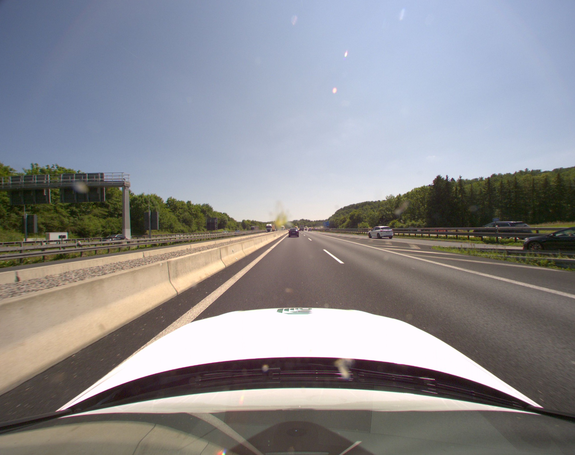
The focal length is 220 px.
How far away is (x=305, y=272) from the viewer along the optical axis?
23.9 ft

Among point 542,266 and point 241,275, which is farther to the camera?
point 542,266

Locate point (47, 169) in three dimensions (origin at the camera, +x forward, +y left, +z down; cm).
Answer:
(3870, 4383, -1001)

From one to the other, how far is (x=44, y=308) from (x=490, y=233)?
24649 mm

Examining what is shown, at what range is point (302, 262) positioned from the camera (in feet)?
31.2

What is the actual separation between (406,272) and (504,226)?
20.6 meters

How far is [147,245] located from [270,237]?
1677 cm

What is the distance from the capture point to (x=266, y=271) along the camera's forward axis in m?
7.64

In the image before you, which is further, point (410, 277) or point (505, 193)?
point (505, 193)

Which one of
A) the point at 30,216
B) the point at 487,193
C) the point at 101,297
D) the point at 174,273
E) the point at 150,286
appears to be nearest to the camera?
the point at 101,297

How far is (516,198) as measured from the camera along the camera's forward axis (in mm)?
63136

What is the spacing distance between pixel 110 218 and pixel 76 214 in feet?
22.0

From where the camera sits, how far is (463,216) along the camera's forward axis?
68967 millimetres

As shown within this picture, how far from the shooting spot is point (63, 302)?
275cm

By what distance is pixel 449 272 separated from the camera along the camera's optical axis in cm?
705

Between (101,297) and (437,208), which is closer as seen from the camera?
(101,297)

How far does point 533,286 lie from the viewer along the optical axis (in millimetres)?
5242

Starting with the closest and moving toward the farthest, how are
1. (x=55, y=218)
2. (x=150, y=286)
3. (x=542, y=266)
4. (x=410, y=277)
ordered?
(x=150, y=286) → (x=410, y=277) → (x=542, y=266) → (x=55, y=218)

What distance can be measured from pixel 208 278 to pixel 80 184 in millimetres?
29323

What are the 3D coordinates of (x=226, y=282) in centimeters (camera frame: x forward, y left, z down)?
(610, 184, 158)

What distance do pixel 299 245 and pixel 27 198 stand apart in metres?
34.5

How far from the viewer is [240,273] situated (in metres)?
7.34

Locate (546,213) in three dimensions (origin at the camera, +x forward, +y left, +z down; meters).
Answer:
(59.13, -70.18, -3.56)
